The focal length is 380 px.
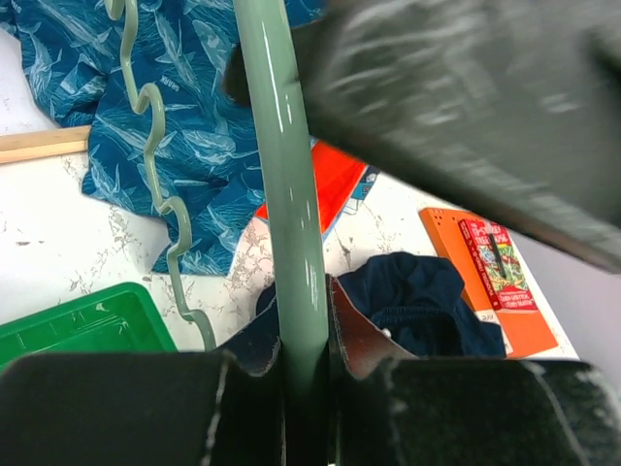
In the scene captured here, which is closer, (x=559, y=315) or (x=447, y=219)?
(x=447, y=219)

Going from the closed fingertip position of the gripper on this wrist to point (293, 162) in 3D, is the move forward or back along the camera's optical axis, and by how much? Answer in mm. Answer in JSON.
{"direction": "back", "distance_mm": 71}

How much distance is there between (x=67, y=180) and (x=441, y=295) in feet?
1.765

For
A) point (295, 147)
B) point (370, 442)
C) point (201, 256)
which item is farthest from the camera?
point (201, 256)

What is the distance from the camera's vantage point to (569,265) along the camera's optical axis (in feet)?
2.771

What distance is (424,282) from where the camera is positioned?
0.604 metres

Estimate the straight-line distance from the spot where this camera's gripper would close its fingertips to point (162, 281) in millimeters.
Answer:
350

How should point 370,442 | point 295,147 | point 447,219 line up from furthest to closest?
point 447,219, point 295,147, point 370,442

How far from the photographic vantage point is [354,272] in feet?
1.862

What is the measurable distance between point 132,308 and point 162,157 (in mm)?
222

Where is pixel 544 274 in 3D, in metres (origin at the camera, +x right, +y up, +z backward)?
(0.538, -0.093, -0.886)

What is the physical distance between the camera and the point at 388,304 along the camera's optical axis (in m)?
0.562

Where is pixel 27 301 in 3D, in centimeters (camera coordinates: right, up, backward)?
(-28.5, -6.6, -37.2)

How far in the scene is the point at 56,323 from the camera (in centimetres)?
33.3

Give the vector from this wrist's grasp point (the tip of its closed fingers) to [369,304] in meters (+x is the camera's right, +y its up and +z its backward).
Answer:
(0.076, -0.078, -0.380)

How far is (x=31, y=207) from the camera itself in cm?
42.0

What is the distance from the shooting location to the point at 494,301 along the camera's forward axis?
70.5 cm

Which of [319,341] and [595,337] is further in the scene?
[595,337]

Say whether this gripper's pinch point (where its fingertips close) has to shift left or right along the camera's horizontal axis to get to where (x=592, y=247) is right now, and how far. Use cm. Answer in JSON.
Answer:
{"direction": "right", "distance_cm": 4.3}

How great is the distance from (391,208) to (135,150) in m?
0.457

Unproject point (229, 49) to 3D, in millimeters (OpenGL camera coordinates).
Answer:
(-97, 207, -423)

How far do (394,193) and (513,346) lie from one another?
1.167ft

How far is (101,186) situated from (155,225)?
0.079 meters

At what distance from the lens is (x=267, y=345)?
82 mm

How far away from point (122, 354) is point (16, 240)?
468 millimetres

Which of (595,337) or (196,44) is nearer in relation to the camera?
(196,44)

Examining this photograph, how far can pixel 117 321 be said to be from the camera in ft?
1.283
